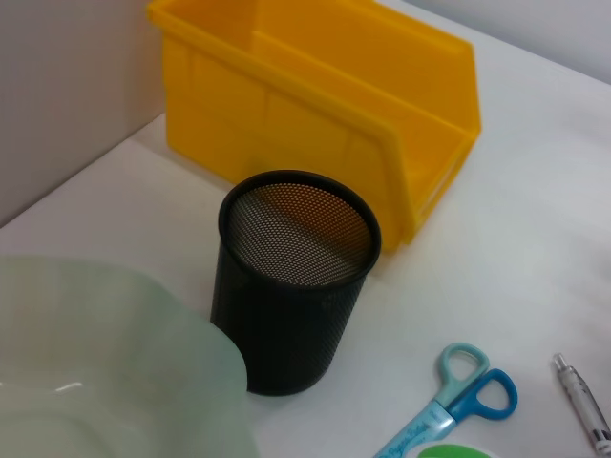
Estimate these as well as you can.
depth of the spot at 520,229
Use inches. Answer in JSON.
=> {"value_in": 18.9}
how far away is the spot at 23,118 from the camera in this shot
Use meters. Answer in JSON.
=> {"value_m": 0.358}
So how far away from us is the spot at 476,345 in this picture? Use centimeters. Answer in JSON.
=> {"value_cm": 39.0}
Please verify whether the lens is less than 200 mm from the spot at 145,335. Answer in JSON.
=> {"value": false}
